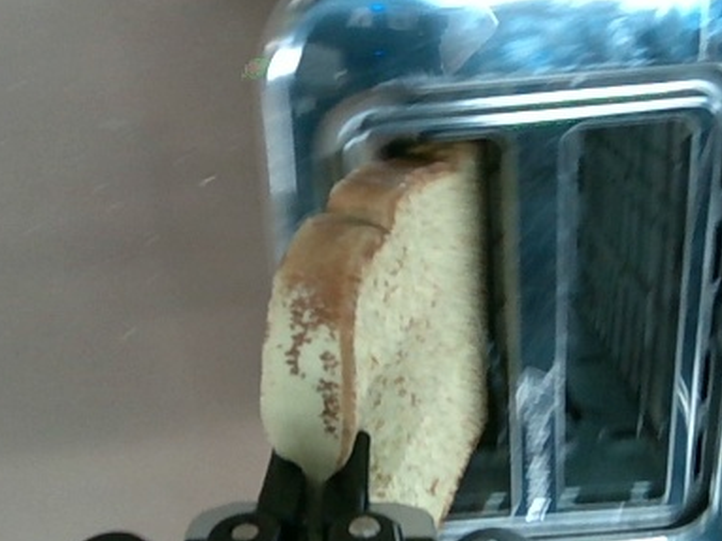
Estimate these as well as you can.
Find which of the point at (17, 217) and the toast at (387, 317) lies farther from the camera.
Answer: The point at (17, 217).
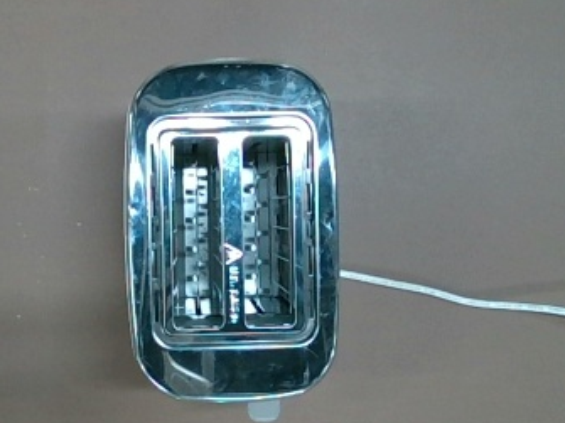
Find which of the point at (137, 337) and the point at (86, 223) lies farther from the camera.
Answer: The point at (86, 223).
